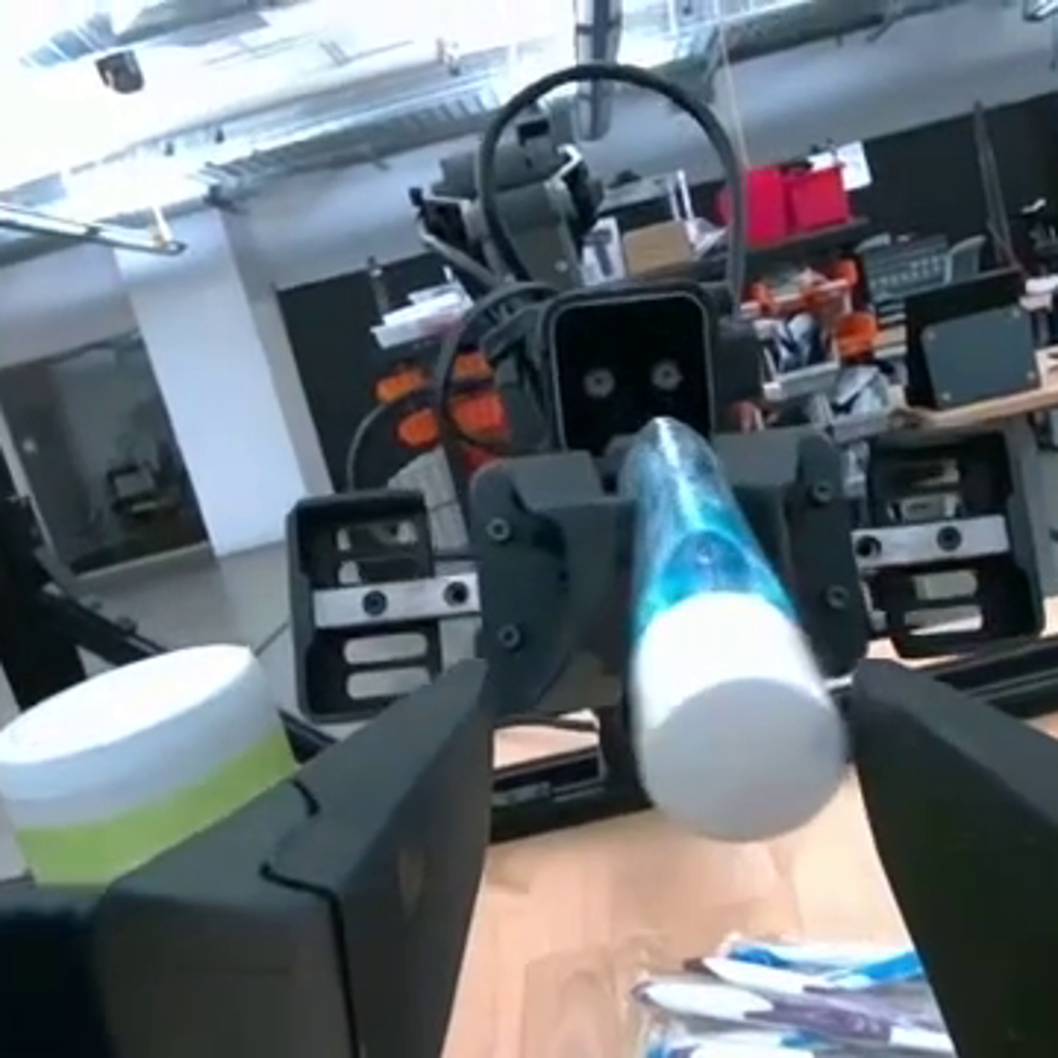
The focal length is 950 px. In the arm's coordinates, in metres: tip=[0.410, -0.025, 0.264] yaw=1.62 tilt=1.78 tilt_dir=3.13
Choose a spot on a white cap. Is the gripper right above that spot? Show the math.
White cap: pixel (742, 745)
Spot straight below the gripper: (672, 696)
Gap right in the image ≈ 0.006 m
Gap up in the image ≈ -0.010 m
Image right, in the arm's axes = (cos(yaw), sin(yaw)) = (cos(1.62), sin(1.62)) = (-0.049, 0.999)
Image up, in the arm's axes = (-sin(yaw), cos(yaw)) = (-0.999, -0.049)
Move = gap right × image right + gap up × image up = 0.006 × (-0.049, 0.999) + (-0.010) × (-0.999, -0.049) = (0.010, 0.006) m
Goal = tip + move = (0.410, -0.025) + (0.010, 0.006) = (0.420, -0.019) m
Distance to move = √(0.010² + 0.006²) = 0.012 m
Lined up (within 0.02 m)? 0.012 < 0.02, so yes
